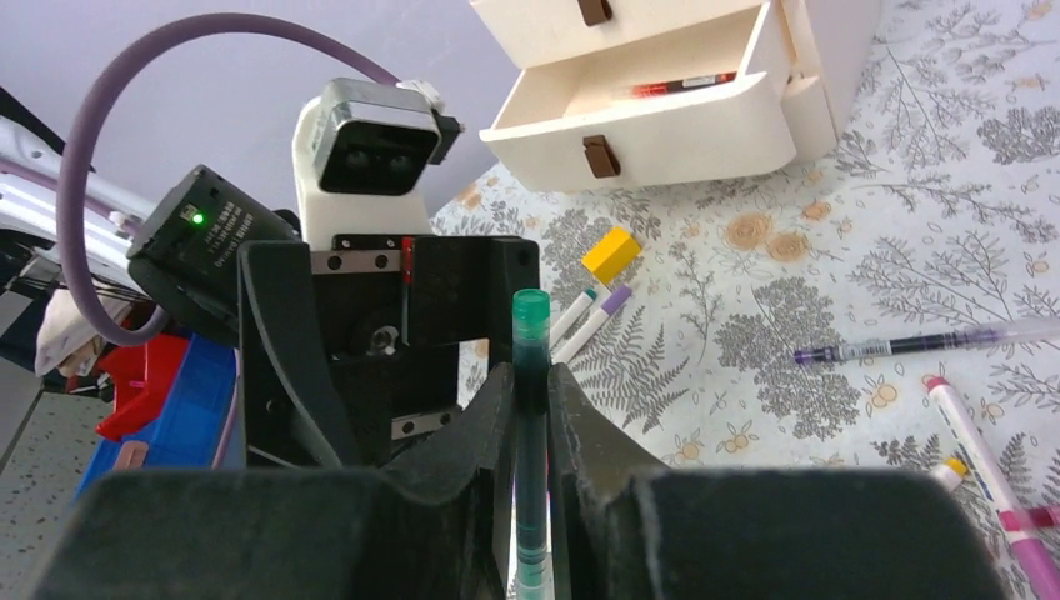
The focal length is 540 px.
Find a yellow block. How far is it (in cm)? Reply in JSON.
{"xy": [616, 250], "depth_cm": 51.1}
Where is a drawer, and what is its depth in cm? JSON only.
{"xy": [700, 134], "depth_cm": 38.1}
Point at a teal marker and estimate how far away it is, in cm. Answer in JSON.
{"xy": [531, 303], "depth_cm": 13.9}
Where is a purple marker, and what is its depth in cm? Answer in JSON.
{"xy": [609, 306], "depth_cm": 50.2}
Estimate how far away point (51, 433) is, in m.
2.016
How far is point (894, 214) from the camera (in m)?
0.400
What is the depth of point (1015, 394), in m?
0.303
